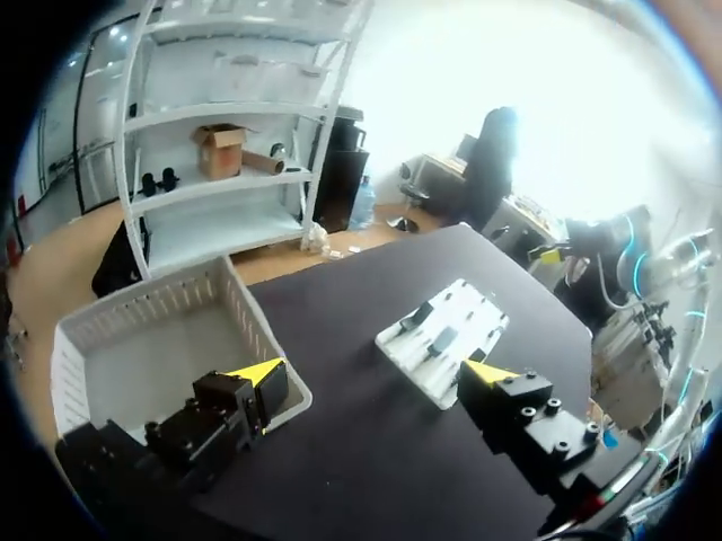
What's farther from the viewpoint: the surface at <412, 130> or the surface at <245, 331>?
Farther: the surface at <412, 130>
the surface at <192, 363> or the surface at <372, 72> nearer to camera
The closer one is the surface at <192, 363>.
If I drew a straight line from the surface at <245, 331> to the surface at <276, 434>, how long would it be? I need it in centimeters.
approx 14.1 cm
